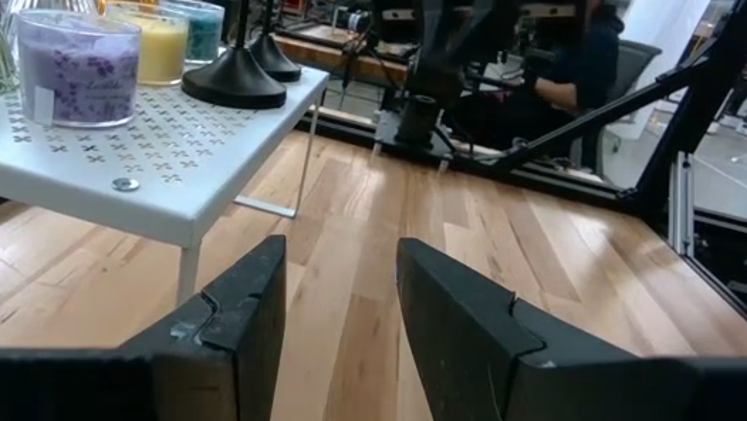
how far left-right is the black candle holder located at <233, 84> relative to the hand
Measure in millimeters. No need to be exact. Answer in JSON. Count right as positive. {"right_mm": -58}
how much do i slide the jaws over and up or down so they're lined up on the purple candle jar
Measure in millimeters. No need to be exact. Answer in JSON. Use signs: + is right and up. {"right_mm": -114, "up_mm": 43}
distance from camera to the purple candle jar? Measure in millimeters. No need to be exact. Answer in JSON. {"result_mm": 206}
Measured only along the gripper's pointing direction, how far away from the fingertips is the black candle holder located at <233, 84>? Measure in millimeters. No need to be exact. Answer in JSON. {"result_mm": 202}
